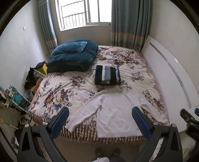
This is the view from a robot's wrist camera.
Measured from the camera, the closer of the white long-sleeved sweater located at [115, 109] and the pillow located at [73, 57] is the white long-sleeved sweater.
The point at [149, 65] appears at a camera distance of 1.143 m.
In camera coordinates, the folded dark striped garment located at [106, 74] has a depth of 0.840 m.
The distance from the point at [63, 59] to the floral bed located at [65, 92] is 0.506 m.
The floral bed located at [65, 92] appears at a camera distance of 0.845 m.
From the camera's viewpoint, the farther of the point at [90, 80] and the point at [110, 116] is the point at [90, 80].
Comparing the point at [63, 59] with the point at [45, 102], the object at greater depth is the point at [63, 59].
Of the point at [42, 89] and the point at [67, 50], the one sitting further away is the point at [67, 50].
